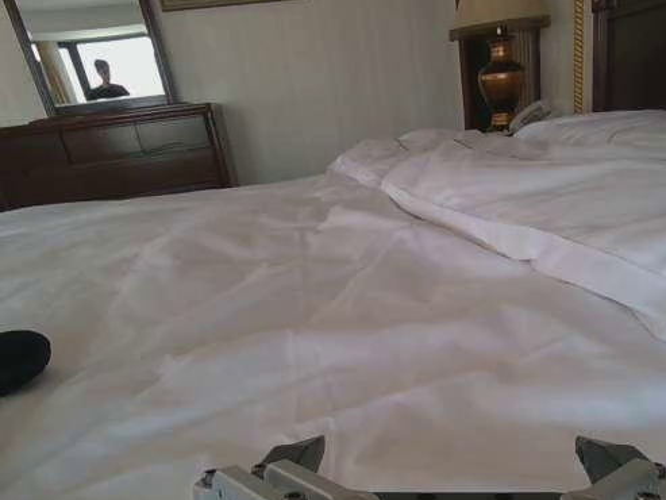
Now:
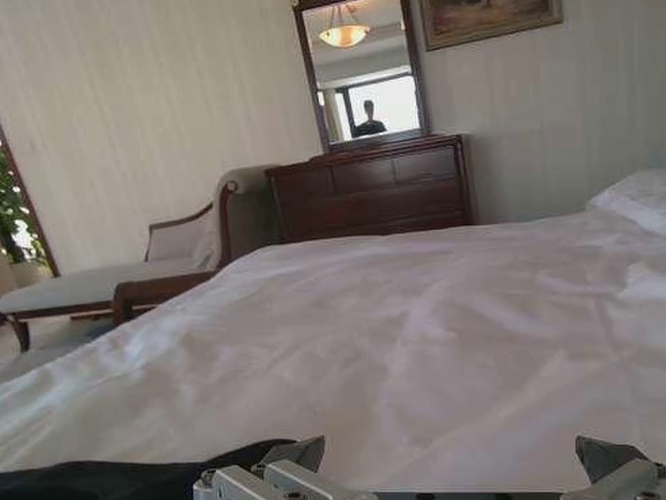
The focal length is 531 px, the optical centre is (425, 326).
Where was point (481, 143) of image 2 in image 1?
[234, 113]
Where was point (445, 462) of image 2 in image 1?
[158, 337]
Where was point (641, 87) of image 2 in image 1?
[381, 67]
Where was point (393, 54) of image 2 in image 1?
[123, 11]
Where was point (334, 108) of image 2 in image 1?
[60, 66]
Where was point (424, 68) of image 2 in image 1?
[163, 29]
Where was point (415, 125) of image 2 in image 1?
[159, 90]
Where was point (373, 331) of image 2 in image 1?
[104, 269]
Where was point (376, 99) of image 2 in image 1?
[111, 59]
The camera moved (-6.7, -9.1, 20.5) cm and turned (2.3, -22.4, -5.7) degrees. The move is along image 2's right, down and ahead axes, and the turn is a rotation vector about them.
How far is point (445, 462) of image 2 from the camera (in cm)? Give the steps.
Same point in image 1: (158, 337)
Lens distortion: small
With the camera's turn undone = (158, 337) rotated by (-2.3, 22.4, 5.7) degrees = (384, 342)
Shift in y = 342 − 462 = -120 px
Pixels from centre = 342 − 326 = 16 px
Depth = (focal length × move down − pixels from centre × move ahead) ÷ shift = (531 × (-9.1) − 16 × 20.5) ÷ (-120) = (-4832.1 − 328) ÷ (-120) = -5160.1 ÷ (-120) = 43.0 cm
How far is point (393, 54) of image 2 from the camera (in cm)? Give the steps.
Same point in image 1: (123, 11)
Lens distortion: small
With the camera's turn undone = (123, 11) rotated by (-2.3, 22.4, 5.7) degrees = (387, 58)
Shift in x = 387 − 393 = -6 px, too small to triangulate
Depth ≈ 317.5 cm
